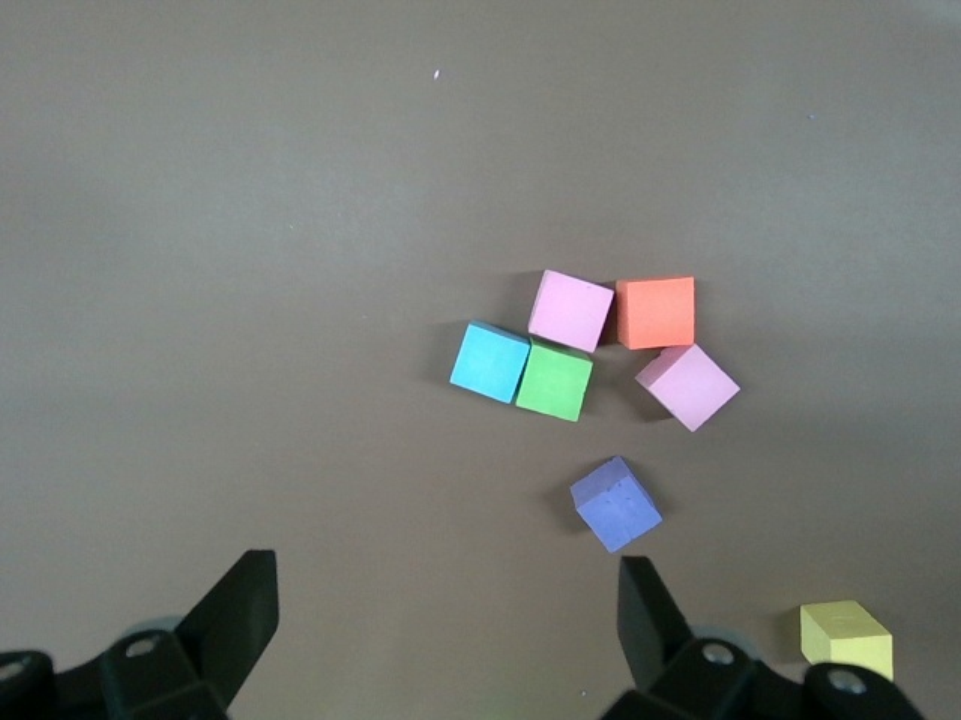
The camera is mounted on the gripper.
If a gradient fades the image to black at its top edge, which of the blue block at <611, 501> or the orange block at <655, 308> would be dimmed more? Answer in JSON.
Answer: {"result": "the orange block"}
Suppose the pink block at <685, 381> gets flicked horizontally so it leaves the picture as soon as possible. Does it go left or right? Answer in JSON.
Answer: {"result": "right"}
